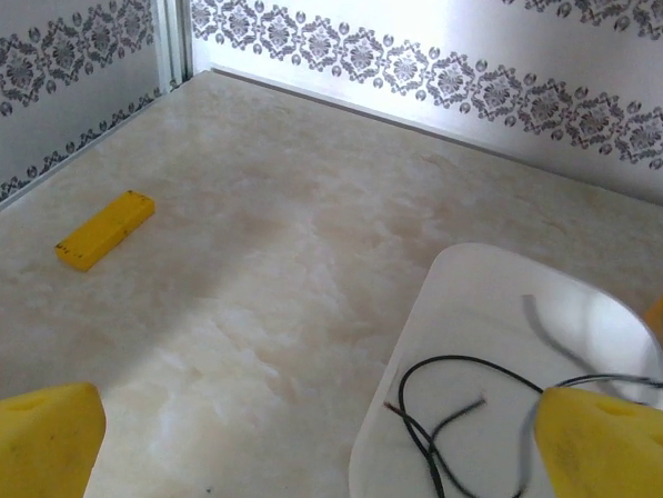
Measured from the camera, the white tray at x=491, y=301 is 37.2 centimetres away.
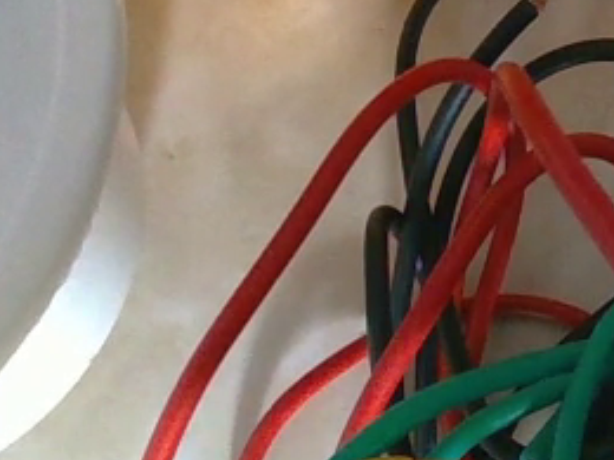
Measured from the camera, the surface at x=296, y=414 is 14.5 centimetres away.
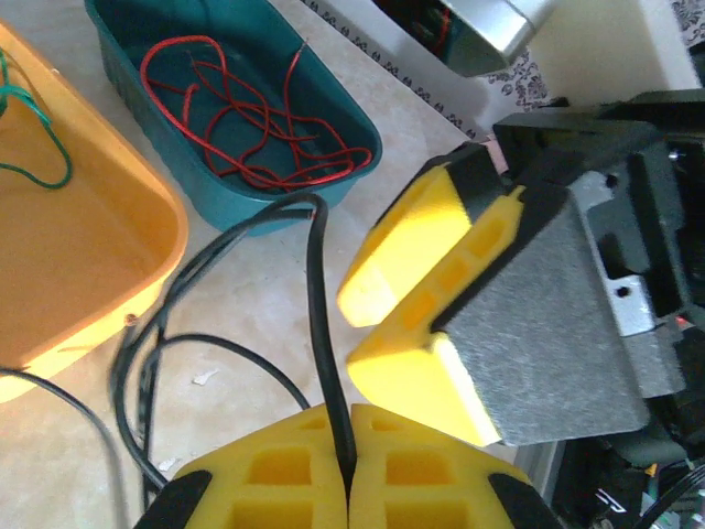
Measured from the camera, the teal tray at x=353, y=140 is 37.8 centimetres away.
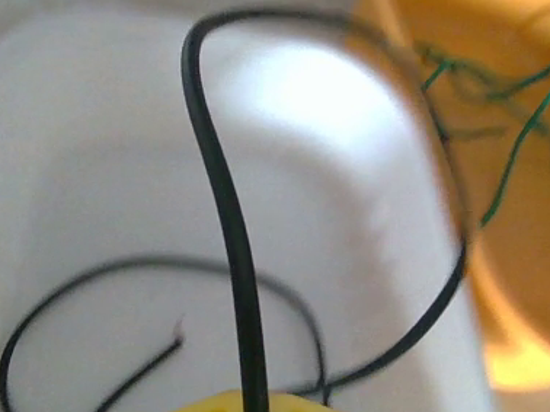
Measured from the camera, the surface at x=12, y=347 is 19.8 centimetres away.
